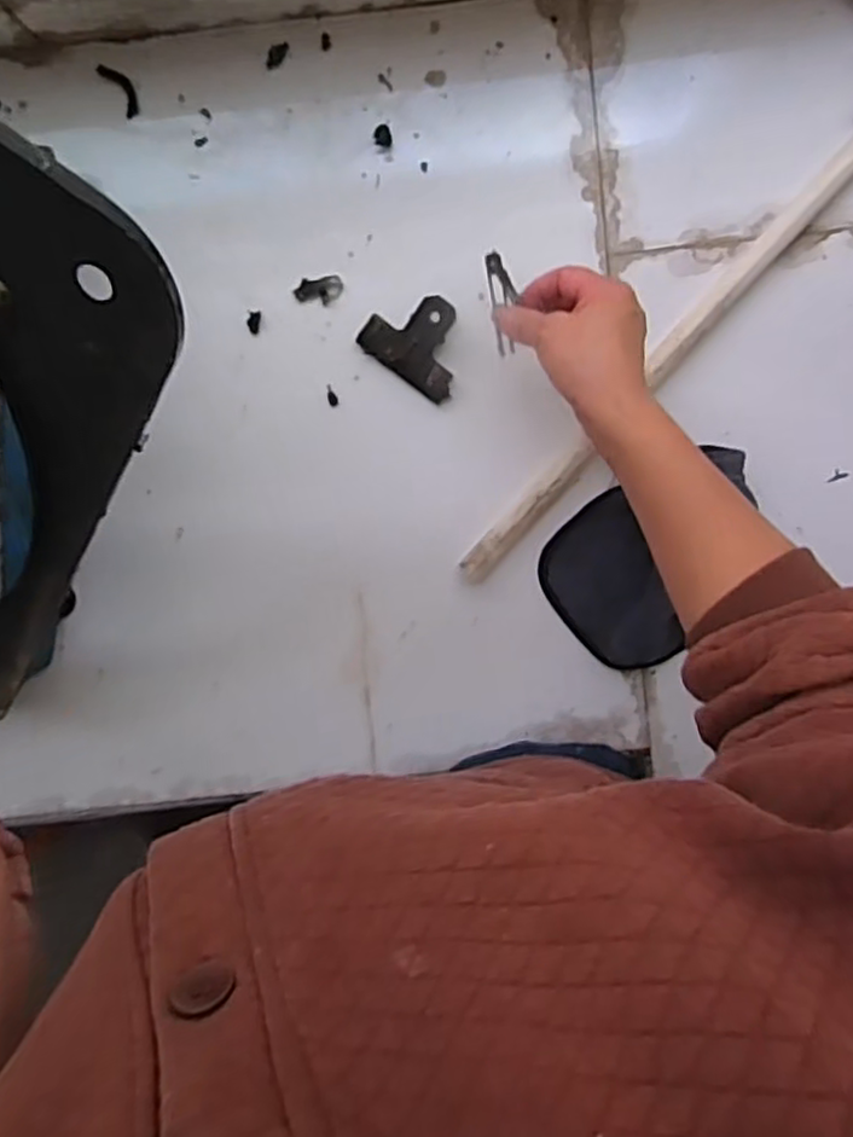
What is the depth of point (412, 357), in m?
0.580
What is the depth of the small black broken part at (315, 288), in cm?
59.1
